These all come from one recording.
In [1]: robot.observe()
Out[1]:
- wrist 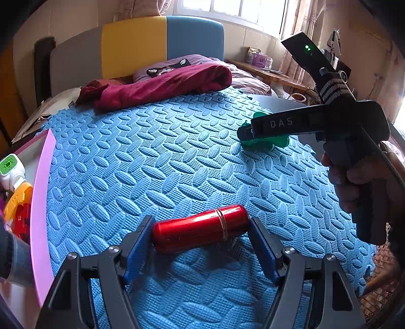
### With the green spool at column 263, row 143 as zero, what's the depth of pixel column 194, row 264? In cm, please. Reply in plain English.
-11.6 centimetres.

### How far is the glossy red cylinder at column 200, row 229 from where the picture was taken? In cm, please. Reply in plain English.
10.5 centimetres.

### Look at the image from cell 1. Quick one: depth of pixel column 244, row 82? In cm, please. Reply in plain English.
The depth is 50.0 centimetres.

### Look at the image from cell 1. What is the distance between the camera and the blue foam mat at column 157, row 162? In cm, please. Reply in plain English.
The camera is 17.1 centimetres from the blue foam mat at column 157, row 162.

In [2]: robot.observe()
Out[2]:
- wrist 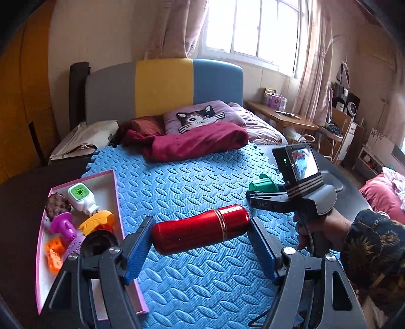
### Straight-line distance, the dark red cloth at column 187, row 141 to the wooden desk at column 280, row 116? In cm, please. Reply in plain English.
I get 92.7 centimetres.

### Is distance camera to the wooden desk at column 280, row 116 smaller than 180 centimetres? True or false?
true

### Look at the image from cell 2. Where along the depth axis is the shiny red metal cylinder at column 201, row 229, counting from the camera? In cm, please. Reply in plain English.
Somewhere near 10.5 centimetres.

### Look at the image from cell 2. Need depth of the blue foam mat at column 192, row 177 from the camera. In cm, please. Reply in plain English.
37.0 centimetres from the camera.

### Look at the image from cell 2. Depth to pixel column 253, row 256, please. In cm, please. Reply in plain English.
About 22.4 centimetres from the camera.

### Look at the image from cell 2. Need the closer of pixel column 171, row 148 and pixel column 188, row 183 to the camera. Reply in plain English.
It looks like pixel column 188, row 183 is nearer.

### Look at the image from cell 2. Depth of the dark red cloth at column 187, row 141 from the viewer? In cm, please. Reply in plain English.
It's roughly 44.3 centimetres from the lens.

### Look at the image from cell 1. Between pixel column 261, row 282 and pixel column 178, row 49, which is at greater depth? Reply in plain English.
Pixel column 178, row 49 is the farther one.

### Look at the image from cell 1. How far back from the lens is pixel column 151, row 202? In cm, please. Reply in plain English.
13.7 centimetres.

